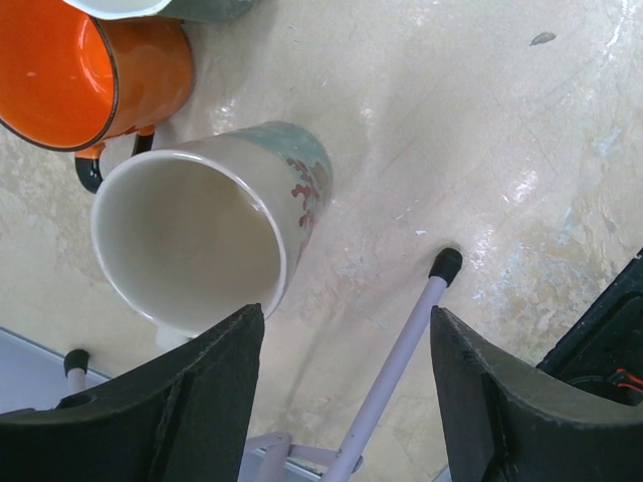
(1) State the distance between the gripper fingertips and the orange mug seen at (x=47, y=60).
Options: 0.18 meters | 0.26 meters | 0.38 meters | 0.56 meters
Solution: 0.26 meters
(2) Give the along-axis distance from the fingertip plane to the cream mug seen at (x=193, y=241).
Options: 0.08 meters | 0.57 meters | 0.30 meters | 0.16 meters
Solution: 0.08 meters
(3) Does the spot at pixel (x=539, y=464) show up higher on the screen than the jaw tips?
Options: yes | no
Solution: no
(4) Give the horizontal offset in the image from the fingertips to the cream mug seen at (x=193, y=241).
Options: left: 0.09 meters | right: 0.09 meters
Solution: left: 0.09 meters
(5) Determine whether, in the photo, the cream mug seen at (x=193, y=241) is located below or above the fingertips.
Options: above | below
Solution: above
